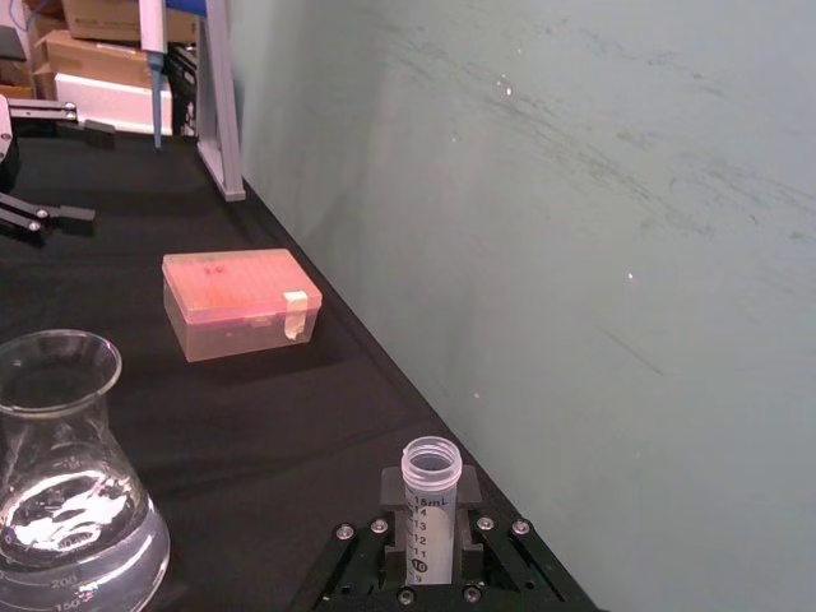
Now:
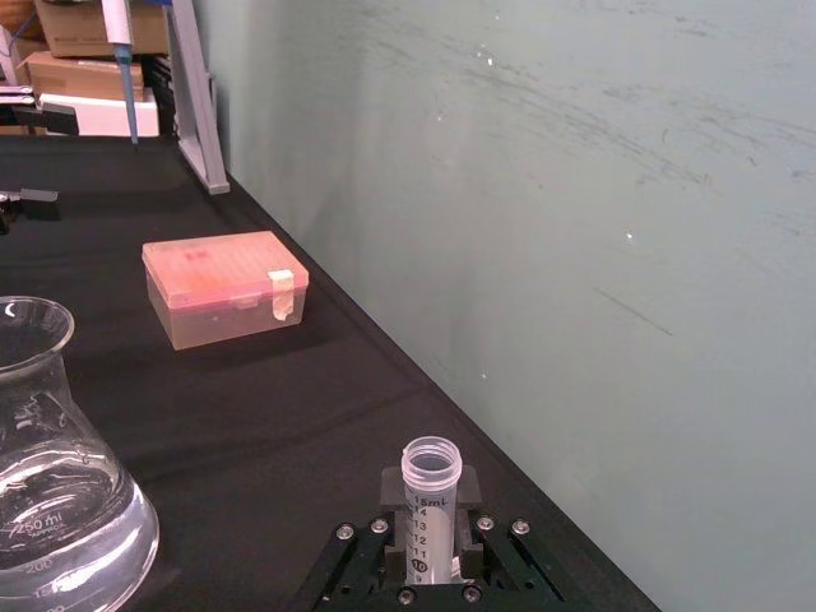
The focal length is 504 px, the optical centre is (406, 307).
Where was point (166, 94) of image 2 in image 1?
[181, 84]
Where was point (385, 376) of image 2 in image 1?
[388, 401]
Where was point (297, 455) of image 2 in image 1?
[301, 476]
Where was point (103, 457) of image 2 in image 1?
[129, 479]
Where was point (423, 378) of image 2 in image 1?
[424, 405]
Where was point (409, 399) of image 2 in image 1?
[410, 426]
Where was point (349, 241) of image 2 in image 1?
[354, 249]
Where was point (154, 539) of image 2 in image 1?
[165, 556]
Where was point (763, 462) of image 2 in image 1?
[740, 506]
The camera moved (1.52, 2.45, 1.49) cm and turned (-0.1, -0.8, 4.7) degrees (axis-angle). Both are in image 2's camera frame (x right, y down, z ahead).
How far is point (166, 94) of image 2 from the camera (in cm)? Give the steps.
In image 1: (181, 84)
Lens distortion: small
With the camera's turn undone = (181, 84) rotated by (0.1, 0.8, -4.7) degrees = (172, 103)
Disparity in y = 103 - 94 = 9 px, too small to triangulate
Depth by eye ≈ 159.9 cm
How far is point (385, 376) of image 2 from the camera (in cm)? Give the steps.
In image 1: (388, 401)
Lens distortion: small
With the camera's turn undone = (388, 401) rotated by (0.1, 0.8, -4.7) degrees = (403, 401)
Disparity in y = 401 - 376 = 25 px
Pixels from centre = 401 - 307 = 94 px
Depth = (focal length · move down - pixels from centre · move ahead) / disparity = (504 · 2.45 - 94 · 1.49) / 25 = (1234.8 - 140.06) / 25 = 1094.74 / 25 = 43.8 cm
